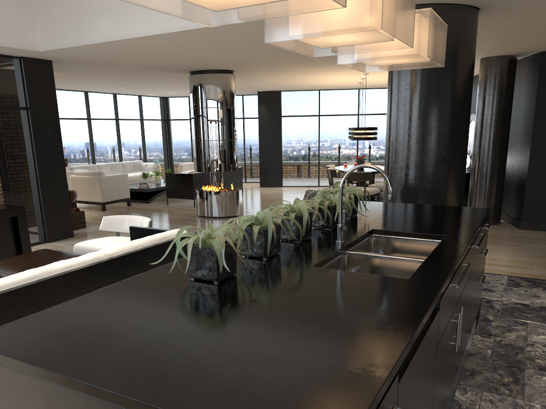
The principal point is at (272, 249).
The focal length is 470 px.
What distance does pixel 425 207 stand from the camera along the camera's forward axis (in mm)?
3565

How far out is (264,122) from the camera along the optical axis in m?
13.6

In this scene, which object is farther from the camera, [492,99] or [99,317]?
[492,99]

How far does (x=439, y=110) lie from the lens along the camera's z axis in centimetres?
447

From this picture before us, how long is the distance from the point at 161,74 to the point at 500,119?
20.3 ft

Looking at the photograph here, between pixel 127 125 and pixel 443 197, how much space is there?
1136 cm

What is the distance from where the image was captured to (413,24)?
7.56ft

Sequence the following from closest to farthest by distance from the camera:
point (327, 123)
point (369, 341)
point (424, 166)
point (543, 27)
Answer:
point (369, 341) → point (424, 166) → point (543, 27) → point (327, 123)

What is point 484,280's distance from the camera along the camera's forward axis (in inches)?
177

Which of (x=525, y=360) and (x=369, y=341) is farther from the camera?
(x=525, y=360)

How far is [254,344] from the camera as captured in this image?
1.34 metres

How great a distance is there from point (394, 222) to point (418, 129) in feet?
6.23

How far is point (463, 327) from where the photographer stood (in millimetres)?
2643

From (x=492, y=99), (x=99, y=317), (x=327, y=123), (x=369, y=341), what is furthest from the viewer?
(x=327, y=123)

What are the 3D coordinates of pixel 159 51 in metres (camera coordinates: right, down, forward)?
(-1.58, -2.74, 6.52)

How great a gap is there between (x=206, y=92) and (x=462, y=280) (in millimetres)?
7469

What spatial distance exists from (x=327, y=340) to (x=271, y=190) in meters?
12.1

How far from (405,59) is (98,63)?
604 cm

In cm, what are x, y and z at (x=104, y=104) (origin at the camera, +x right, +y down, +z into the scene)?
(-466, -403, 1303)

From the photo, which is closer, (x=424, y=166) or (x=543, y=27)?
(x=424, y=166)

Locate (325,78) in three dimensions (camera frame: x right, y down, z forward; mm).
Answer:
(1144, -3739, 10248)

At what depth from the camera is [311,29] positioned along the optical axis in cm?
203

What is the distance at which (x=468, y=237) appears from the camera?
2580 mm
